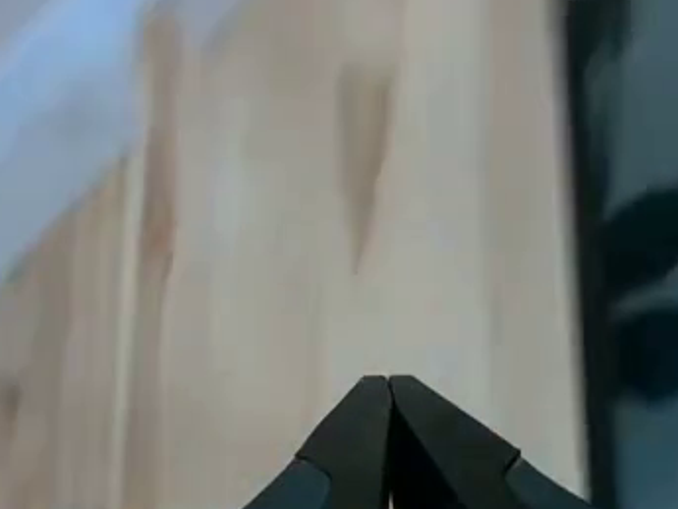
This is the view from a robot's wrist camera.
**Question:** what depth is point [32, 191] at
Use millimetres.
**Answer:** I'd estimate 283 millimetres.

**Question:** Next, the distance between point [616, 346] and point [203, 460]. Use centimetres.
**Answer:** Somewhere around 22 centimetres.

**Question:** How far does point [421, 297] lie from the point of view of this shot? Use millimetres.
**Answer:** Its depth is about 320 millimetres.

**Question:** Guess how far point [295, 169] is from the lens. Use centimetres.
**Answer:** The depth is 32 centimetres.

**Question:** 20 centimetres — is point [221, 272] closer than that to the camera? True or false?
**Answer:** false

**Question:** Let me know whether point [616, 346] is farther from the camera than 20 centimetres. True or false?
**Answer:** true

